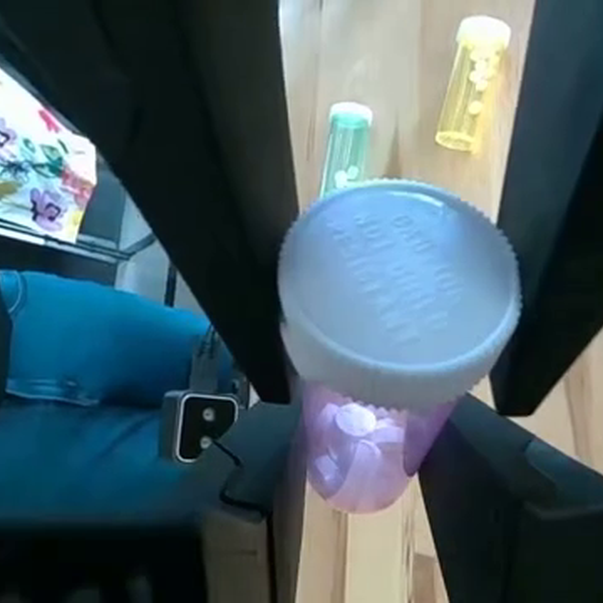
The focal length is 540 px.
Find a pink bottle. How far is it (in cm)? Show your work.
Position in the image: (397, 275)
Opposite edges: (292, 361), (516, 320)
Span in pixels = sqrt((516 - 292)^2 + (361 - 320)^2) = 228 px
Physical span: about 2.5 cm
Distance from the camera = focal length * physical span / span in pixels = 540 * 2.5 / 228 = 5.9 cm
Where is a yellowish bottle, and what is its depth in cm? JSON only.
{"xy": [484, 34], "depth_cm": 27.9}
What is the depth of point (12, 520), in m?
0.035
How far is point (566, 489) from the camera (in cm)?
6.2
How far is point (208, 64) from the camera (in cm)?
4.4
